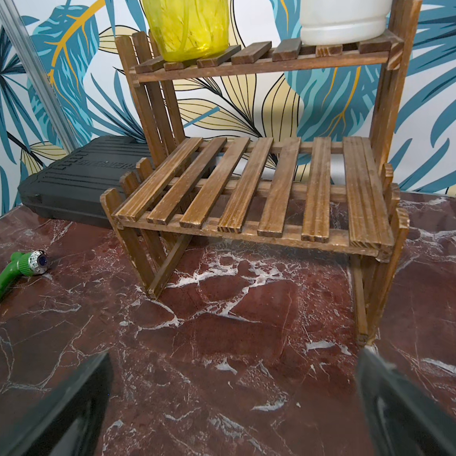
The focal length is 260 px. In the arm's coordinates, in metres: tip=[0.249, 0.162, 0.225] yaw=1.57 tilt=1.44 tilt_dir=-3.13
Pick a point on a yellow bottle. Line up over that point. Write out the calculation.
Yellow bottle: pixel (185, 11)
Where the gripper would land: below the image
Error right in the image ≈ -0.036 m
Error up in the image ≈ 0.276 m
Image right, in the arm's axes = (cos(yaw), sin(yaw)) = (cos(1.57), sin(1.57)) = (0.001, 1.000)
Image up, in the arm's axes = (-sin(yaw), cos(yaw)) = (-1.000, 0.001)
Move = error right × image right + error up × image up = -0.036 × (0.001, 1.000) + 0.276 × (-1.000, 0.001) = (-0.276, -0.036) m
Goal = tip + move = (0.249, 0.162) + (-0.276, -0.036) = (-0.027, 0.126) m
Distance to move = √((-0.276)² + (-0.036)²) = 0.278 m
Lined up already (within 0.02 m)? 0.278 ≥ 0.02, so no
